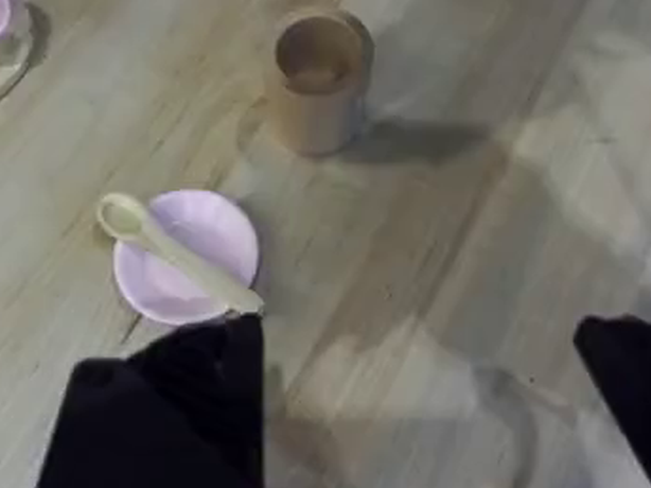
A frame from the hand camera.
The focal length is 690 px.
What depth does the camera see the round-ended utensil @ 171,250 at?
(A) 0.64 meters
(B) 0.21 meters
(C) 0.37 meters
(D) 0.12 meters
C
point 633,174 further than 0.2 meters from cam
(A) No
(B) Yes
B
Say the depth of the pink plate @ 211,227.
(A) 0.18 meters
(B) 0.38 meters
B
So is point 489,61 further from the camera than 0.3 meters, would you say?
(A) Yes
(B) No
A
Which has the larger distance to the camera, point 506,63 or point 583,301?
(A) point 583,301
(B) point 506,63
B
